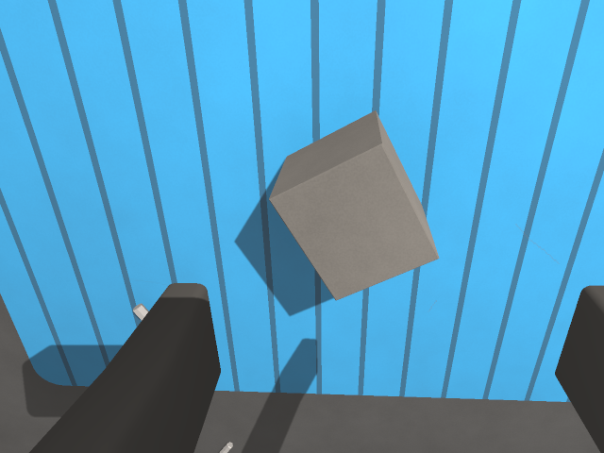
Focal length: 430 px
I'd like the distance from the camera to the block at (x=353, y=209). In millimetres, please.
155 mm
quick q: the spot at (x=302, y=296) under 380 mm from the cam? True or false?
true
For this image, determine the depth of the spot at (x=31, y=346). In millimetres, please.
275 mm
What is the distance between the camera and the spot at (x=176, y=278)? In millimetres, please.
239 mm
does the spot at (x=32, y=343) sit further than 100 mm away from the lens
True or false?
true
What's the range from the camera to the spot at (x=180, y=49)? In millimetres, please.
183 mm
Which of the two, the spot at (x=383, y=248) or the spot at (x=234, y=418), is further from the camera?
the spot at (x=234, y=418)
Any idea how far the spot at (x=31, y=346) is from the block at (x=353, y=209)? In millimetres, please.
232 mm
